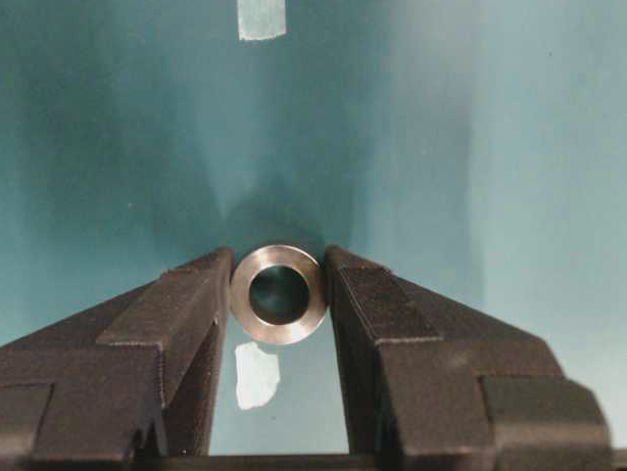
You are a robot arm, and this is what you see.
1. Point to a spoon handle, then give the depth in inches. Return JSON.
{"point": null, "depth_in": null}
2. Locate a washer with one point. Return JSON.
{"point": [277, 294]}
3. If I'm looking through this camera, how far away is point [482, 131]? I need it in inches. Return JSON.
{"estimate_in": 5.5}
